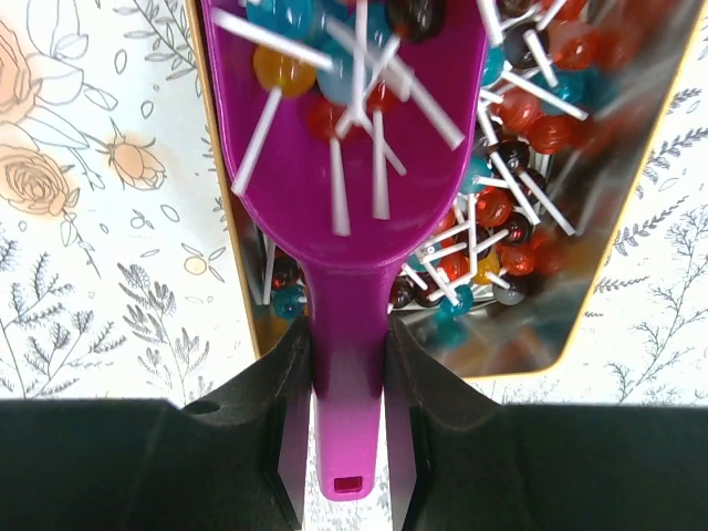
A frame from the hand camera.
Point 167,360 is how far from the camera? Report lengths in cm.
21.4 cm
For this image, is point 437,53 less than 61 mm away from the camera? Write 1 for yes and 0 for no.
0
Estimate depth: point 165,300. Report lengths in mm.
193 mm
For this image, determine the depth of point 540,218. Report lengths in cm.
16.5 cm
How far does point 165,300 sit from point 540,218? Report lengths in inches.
6.3 in
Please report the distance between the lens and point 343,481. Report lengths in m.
0.147 m
